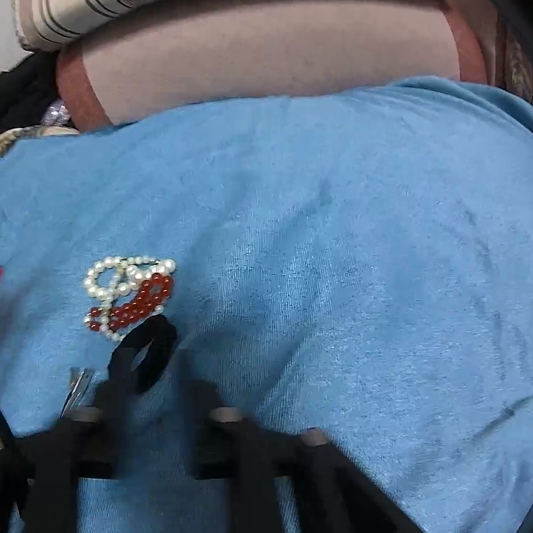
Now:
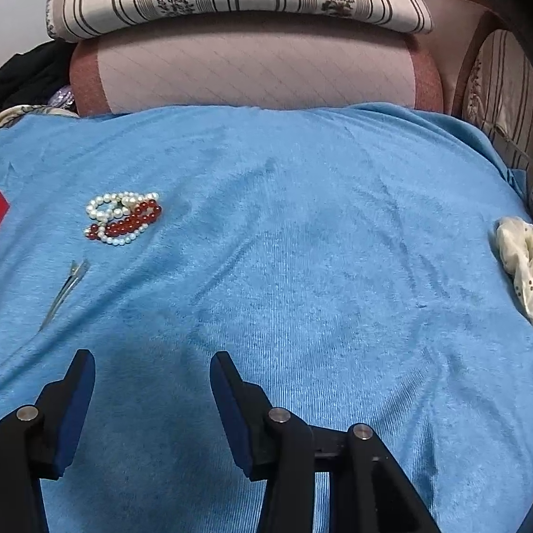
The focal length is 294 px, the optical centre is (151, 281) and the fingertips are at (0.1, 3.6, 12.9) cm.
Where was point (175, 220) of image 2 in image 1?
[198, 307]
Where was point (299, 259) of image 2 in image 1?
[377, 364]
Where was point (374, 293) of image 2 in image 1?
[459, 400]
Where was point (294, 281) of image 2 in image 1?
[367, 400]
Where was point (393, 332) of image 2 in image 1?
[473, 464]
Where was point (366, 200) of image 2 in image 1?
[452, 240]
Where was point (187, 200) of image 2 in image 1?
[215, 276]
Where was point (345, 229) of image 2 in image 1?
[432, 297]
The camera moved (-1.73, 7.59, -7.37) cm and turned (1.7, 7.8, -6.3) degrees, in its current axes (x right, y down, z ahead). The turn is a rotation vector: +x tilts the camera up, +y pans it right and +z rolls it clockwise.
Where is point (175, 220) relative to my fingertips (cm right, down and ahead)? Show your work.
Same point in image 1: (198, 307)
Lens distortion: small
With the camera's turn undone = (198, 307) rotated by (-1.7, -7.8, 6.3) degrees = (154, 318)
Disparity in y = 318 - 220 = 98 px
Pixels from centre = 318 - 281 = 37 px
Depth = (focal length * move down - pixels from centre * move ahead) / disparity = (294 * 7.59 - 37 * (-7.37)) / 98 = (2231.46 - (-272.69)) / 98 = 2504.15 / 98 = 25.6 cm
Right of the camera = (x - centre x) * depth / focal length = (175 - 151) * 25.6 / 294 = 2.1 cm
Down from the camera = (y - centre y) * depth / focal length = (220 - 281) * 25.6 / 294 = -5.3 cm
Offset = (right, down, depth) - fingertips = (2.1, -5.3, 25.6) - (0.1, 3.6, 12.9) = (2.0, -8.9, 12.7) cm
Between the fingers? no
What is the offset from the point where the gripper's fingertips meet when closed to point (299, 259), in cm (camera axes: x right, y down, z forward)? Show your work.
Same point in image 1: (377, 364)
Lens distortion: too large to triangulate
Estimated depth: about 20.3 cm
Right of the camera: about 11.3 cm
Down from the camera: about -1.6 cm
Offset = (right, down, depth) - fingertips = (11.3, -1.6, 20.3) - (0.1, 3.6, 12.9) = (11.2, -5.2, 7.4) cm
Between the fingers? no
